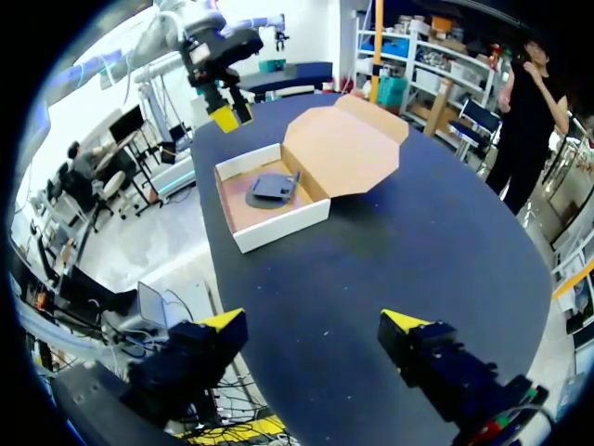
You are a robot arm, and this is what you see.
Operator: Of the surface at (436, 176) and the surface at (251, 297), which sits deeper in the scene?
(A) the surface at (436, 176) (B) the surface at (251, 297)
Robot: A
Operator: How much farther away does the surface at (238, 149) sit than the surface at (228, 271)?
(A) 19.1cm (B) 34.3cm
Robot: A
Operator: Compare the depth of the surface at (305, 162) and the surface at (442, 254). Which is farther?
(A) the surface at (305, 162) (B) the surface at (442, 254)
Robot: A
